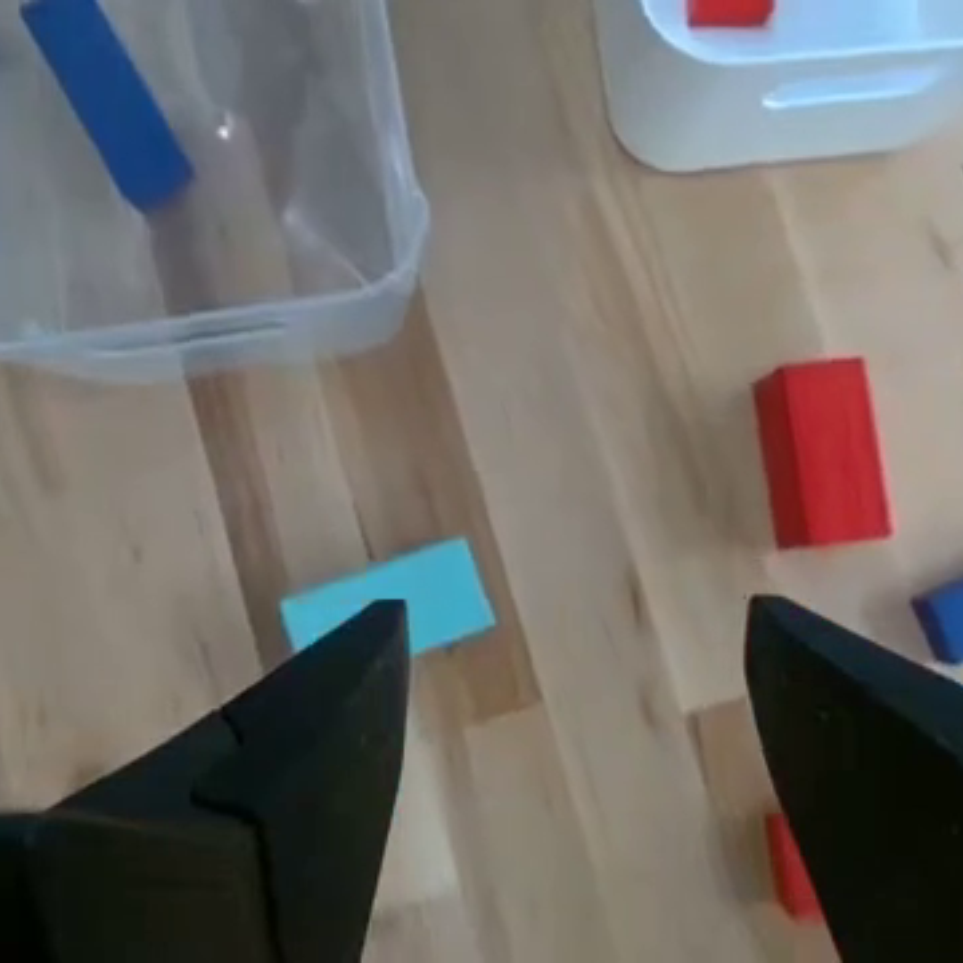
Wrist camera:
Which side, right or left, should the arm veer to deliberately nudge the red block seen at (x=814, y=397)?
Right
If the teal block seen at (x=426, y=576) had been mistakenly moved to exactly where the red block seen at (x=814, y=397) is, which way would it need to go back in the image, right or left?
Left
Which side of the white bin seen at (x=89, y=290) would you tap to send it toward the middle of the picture, right or left?
Left
